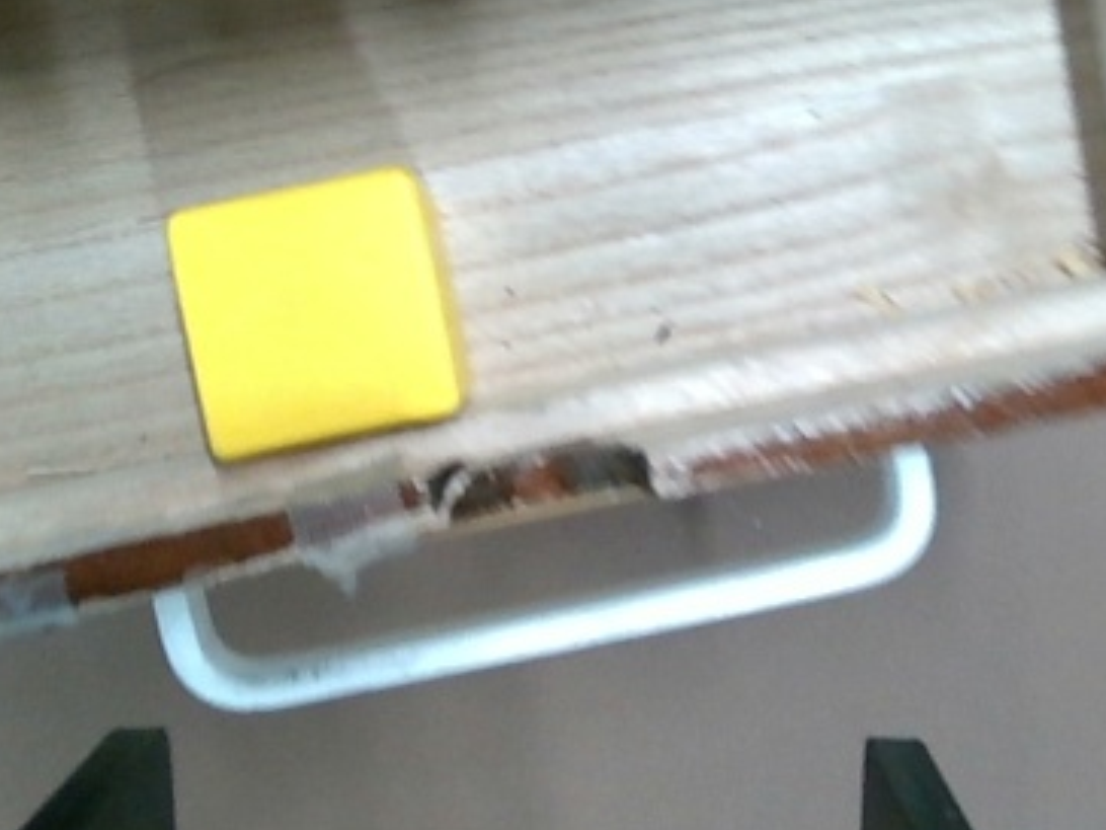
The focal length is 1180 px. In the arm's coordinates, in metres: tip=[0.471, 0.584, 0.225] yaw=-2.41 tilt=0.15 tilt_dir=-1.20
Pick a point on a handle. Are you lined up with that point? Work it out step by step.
Handle: pixel (539, 627)
Going straight down, the gripper lands at: (530, 631)
Offset right in the image: about 0.002 m
Offset up in the image: about 0.001 m
Image right, in the arm's axes = (cos(yaw), sin(yaw)) = (cos(-2.41), sin(-2.41)) = (-0.744, -0.668)
Image up, in the arm's axes = (-sin(yaw), cos(yaw)) = (0.668, -0.744)
Move = offset right * image right + offset up * image up = 0.002 * (-0.744, -0.668) + 0.001 * (0.668, -0.744) = (-0.001, -0.002) m
Goal = tip + move = (0.471, 0.584) + (-0.001, -0.002) = (0.470, 0.582) m
Distance to move = sqrt((-0.001)^2 + (-0.002)^2) = 0.002 m
Lined up (within 0.02 m)? 0.002 < 0.02, so yes
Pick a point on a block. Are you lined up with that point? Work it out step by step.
Block: pixel (317, 314)
Going straight down, the gripper lands at: (530, 631)
Offset right in the image: about -0.041 m
Offset up in the image: about 0.066 m
Image right, in the arm's axes = (cos(yaw), sin(yaw)) = (cos(-2.41), sin(-2.41)) = (-0.744, -0.668)
Image up, in the arm's axes = (-sin(yaw), cos(yaw)) = (0.668, -0.744)
Move = offset right * image right + offset up * image up = -0.041 * (-0.744, -0.668) + 0.066 * (0.668, -0.744) = (0.075, -0.022) m
Goal = tip + move = (0.471, 0.584) + (0.075, -0.022) = (0.546, 0.562) m
Distance to move = sqrt(0.075^2 + (-0.022)^2) = 0.078 m
Lined up (within 0.02 m)? 0.078 >= 0.02, so no
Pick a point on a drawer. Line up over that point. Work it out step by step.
Drawer: pixel (694, 123)
Going straight down, the gripper lands at: (530, 631)
Offset right in the image: about 0.039 m
Offset up in the image: about 0.114 m
Image right, in the arm's axes = (cos(yaw), sin(yaw)) = (cos(-2.41), sin(-2.41)) = (-0.744, -0.668)
Image up, in the arm's axes = (-sin(yaw), cos(yaw)) = (0.668, -0.744)
Move = offset right * image right + offset up * image up = 0.039 * (-0.744, -0.668) + 0.114 * (0.668, -0.744) = (0.047, -0.111) m
Goal = tip + move = (0.471, 0.584) + (0.047, -0.111) = (0.518, 0.473) m
Distance to move = sqrt(0.047^2 + (-0.111)^2) = 0.121 m
Lined up to begin with (within 0.02 m)? 0.121 >= 0.02, so no
